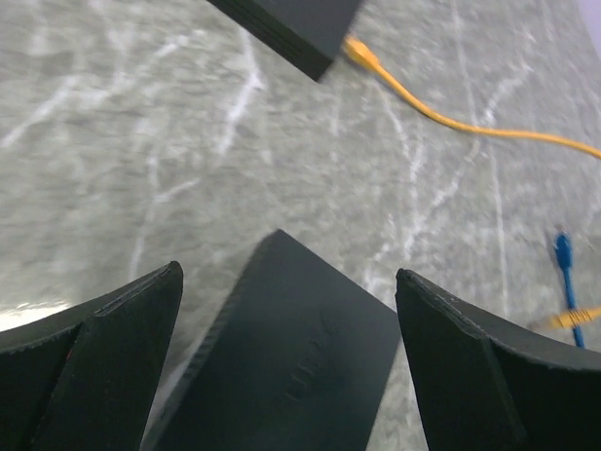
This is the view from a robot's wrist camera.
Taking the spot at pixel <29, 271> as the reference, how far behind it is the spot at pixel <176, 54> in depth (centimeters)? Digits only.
6.9

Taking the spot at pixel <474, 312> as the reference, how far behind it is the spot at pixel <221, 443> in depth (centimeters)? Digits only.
6.5

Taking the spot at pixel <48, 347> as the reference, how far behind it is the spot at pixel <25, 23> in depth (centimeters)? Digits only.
12.8

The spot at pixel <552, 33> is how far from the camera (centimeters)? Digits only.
54.4

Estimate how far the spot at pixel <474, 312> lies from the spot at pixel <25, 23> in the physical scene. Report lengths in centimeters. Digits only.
25.1

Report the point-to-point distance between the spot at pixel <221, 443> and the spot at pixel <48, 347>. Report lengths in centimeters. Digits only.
11.6

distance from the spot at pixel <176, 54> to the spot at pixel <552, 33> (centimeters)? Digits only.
56.2

